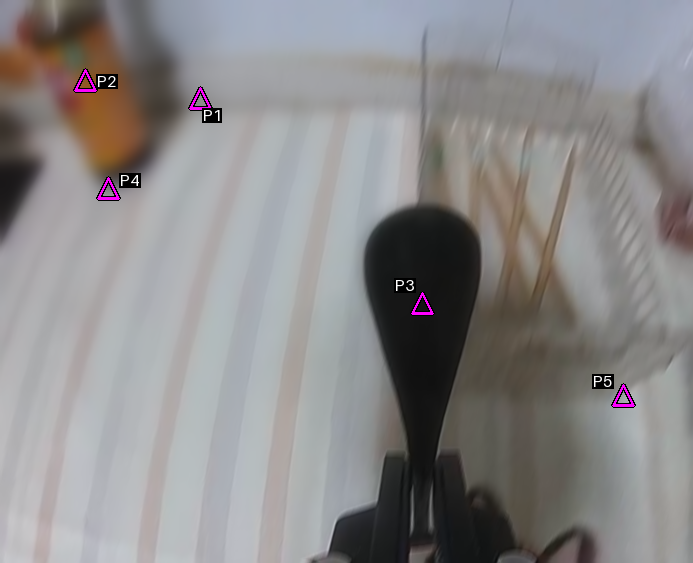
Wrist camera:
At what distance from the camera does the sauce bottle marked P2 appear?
12.5 in or so.
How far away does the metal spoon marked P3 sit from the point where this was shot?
Maybe 5.0 in.
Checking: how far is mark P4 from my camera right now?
It's about 16.1 in away.
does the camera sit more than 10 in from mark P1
Yes.
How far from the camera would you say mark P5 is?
11.5 in.
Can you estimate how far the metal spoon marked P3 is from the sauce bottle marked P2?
Close to 12.9 in.
